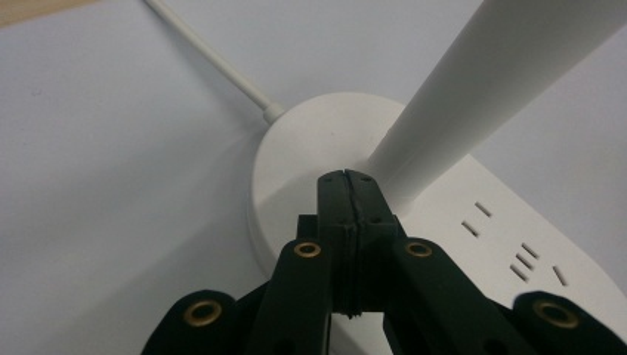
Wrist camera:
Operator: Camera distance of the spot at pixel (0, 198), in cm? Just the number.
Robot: 12.6
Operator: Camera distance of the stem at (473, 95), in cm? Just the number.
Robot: 7.0
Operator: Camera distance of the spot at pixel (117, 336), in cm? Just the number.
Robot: 11.4
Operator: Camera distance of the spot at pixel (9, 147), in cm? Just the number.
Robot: 13.5
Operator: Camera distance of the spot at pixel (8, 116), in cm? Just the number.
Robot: 14.1
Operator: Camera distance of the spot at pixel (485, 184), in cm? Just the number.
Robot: 14.1
